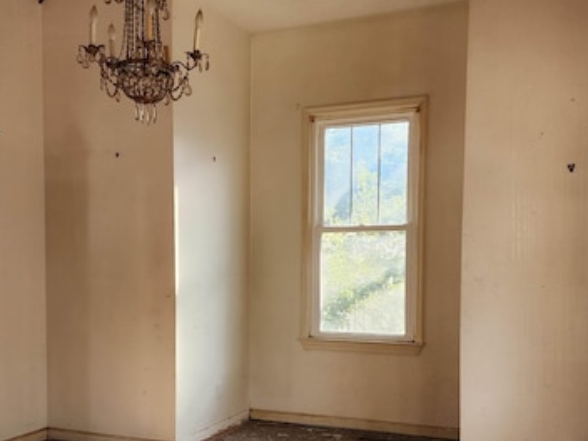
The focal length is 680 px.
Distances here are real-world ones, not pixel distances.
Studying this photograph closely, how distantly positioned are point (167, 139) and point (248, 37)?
58.0 inches

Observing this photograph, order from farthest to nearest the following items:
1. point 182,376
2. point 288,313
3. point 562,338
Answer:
point 288,313 > point 182,376 > point 562,338

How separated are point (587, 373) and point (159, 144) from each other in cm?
297

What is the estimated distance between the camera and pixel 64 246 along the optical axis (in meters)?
4.87

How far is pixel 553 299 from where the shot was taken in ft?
12.0

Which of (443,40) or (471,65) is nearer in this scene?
(471,65)

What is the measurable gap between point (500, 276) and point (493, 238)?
0.21 metres

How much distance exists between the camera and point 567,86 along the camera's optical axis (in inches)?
145

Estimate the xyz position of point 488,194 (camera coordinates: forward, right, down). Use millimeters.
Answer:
(3792, 1067, -135)

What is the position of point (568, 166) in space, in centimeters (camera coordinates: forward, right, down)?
(366, 144, -28)

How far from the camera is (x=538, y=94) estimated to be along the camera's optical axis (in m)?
3.73

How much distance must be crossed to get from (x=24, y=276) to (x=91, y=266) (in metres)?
0.47

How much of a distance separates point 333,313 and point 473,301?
1.75 metres

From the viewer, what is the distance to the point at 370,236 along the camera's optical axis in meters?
5.29

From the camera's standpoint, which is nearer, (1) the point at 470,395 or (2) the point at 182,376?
(1) the point at 470,395

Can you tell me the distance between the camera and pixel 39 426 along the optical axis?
4802 millimetres

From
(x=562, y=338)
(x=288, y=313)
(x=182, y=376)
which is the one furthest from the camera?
(x=288, y=313)

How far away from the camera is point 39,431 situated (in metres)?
4.79

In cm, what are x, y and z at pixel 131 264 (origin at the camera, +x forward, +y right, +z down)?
(468, -113, 31)

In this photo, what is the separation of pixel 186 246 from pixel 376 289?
1.54m

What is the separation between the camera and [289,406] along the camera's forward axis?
5.44 m

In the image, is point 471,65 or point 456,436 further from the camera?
point 456,436

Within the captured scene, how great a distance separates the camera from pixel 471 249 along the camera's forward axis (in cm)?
381
